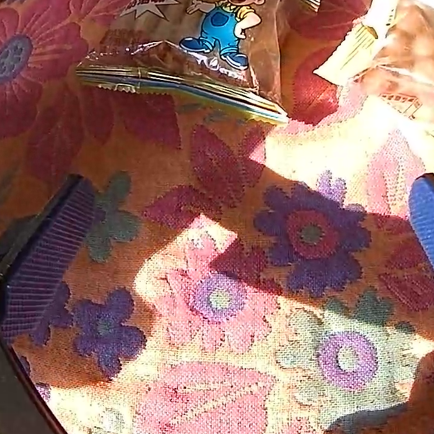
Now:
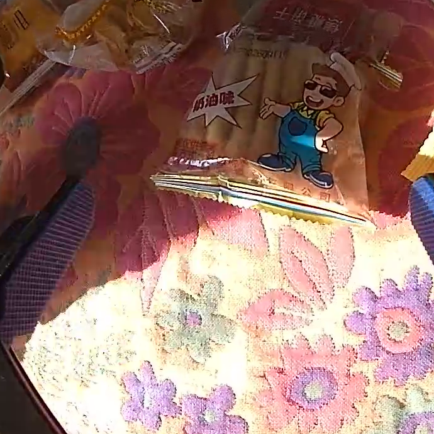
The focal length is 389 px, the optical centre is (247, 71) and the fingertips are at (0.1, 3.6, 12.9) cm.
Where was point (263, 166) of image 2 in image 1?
[184, 49]
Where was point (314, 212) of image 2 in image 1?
[227, 101]
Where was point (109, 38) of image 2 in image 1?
out of view
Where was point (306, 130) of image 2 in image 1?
[227, 21]
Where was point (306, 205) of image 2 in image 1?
[220, 94]
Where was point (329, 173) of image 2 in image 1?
[245, 56]
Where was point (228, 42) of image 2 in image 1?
out of view
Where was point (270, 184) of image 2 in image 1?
[188, 69]
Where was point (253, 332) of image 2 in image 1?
[157, 229]
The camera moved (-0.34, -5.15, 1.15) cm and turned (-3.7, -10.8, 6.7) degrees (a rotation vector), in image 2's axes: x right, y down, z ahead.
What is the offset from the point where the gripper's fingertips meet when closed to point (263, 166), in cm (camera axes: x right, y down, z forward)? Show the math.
Same point in image 1: (184, 49)
Lens distortion: small
Without the rotation = (184, 49) rotated by (3.7, 10.8, -6.7) degrees = (254, 27)
Disparity in y = 27 − 166 = -139 px
Pixels from centre = 27 − 71 = -44 px
Depth = (focal length × move down − pixels from centre × move ahead) / disparity = (389 × (-5.15) − (-44) × 1.15) / (-139) = (-2003.35 − (-50.6)) / (-139) = -1952.75 / (-139) = 14.0 cm
Right of the camera = (x − centre x) × depth / focal length = (263 − 247) × 14.0 / 389 = 0.6 cm
Down from the camera = (y − centre y) × depth / focal length = (166 − 71) × 14.0 / 389 = 3.4 cm
Offset = (right, down, depth) − fingertips = (0.6, 3.4, 14.0) − (0.1, 3.6, 12.9) = (0.5, -0.2, 1.1) cm
Between the fingers? maybe
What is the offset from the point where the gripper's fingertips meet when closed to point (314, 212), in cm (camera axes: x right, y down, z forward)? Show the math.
Same point in image 1: (227, 101)
Lens distortion: large, but it has little effect on this depth
Without the rotation = (227, 101) rotated by (3.7, 10.8, -6.7) degrees = (303, 74)
Disparity in y = 74 − 212 = -138 px
Pixels from centre = 74 − 71 = 3 px
Depth = (focal length × move down − pixels from centre × move ahead) / disparity = (389 × (-5.15) − 3 × 1.15) / (-138) = (-2003.35 − 3.45) / (-138) = -2006.8 / (-138) = 14.5 cm
Right of the camera ≈ 2.6 cm
Down from the camera ≈ 5.6 cm
Offset = (right, down, depth) − fingertips = (2.6, 5.6, 14.5) − (0.1, 3.6, 12.9) = (2.5, 2.0, 1.6) cm
Between the fingers? no
